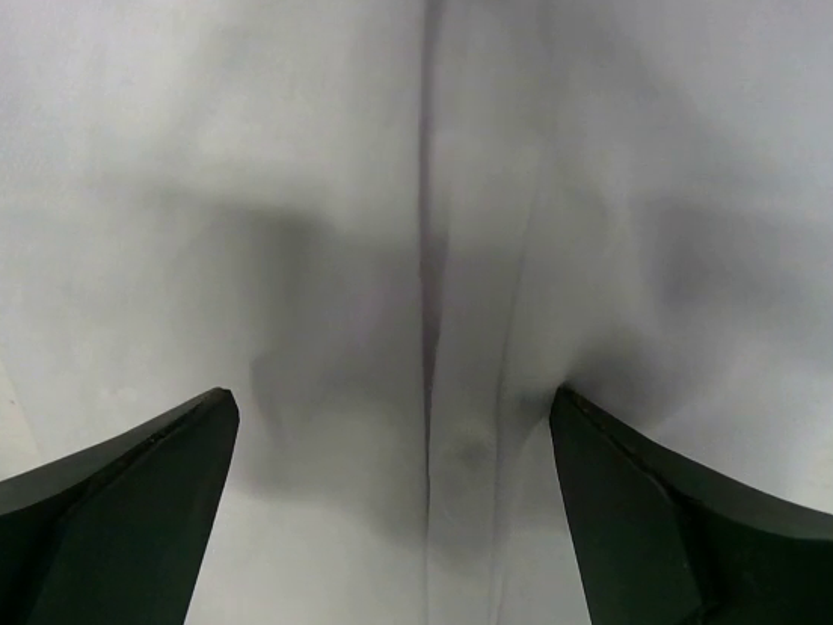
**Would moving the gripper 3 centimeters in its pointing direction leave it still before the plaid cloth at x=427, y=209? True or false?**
not in view

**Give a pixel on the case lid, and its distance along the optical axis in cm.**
no case lid in view

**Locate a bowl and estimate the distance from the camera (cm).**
no bowl in view

